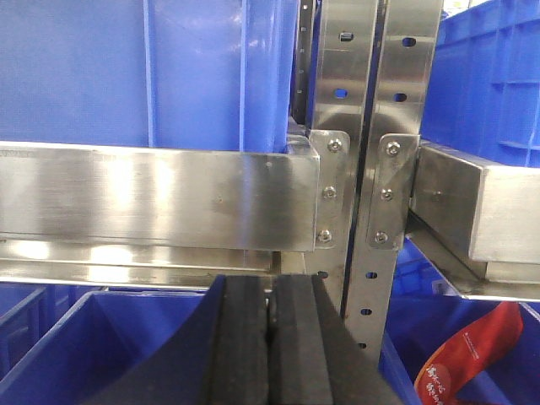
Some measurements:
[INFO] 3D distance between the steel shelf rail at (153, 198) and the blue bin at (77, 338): 67 centimeters
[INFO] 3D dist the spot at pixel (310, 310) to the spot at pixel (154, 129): 22 centimeters
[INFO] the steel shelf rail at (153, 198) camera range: 28 centimeters
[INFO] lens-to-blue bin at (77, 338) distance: 81 centimeters
